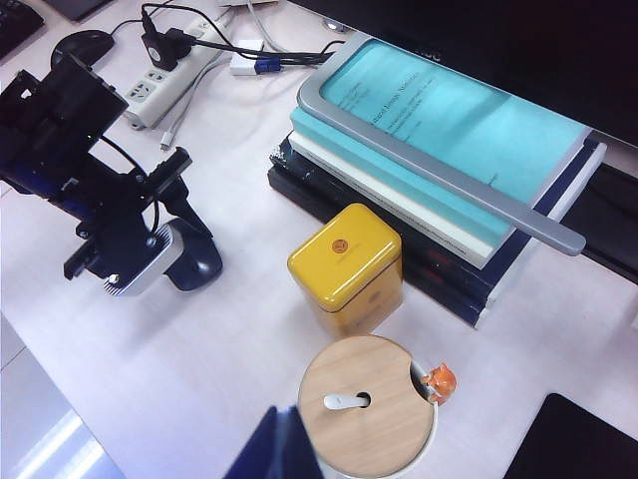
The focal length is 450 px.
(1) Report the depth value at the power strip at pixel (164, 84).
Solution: 0.635 m
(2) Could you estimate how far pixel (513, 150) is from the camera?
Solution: 0.418 m
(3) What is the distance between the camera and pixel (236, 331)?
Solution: 0.484 m
